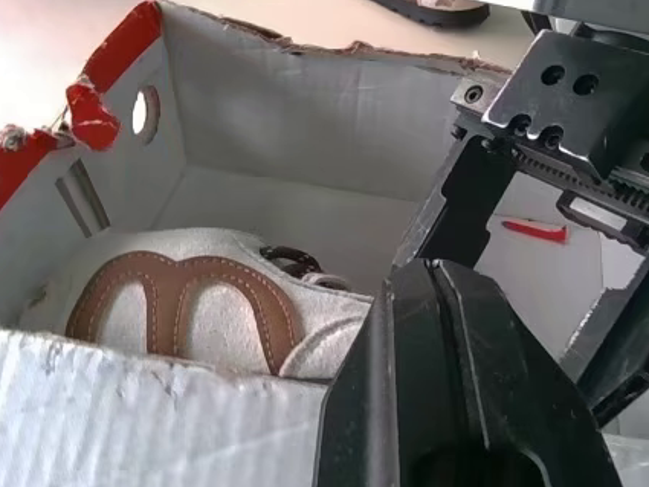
Q1. Distance of point (303, 77) from the lens in centimeters?
A1. About 22.9 cm

Q2. Depth estimate for point (153, 25), please. (in centimeters)
A2. About 22.2 cm

Q3. Tell me if point (66, 269) is farther away than point (329, 98).
A3. No

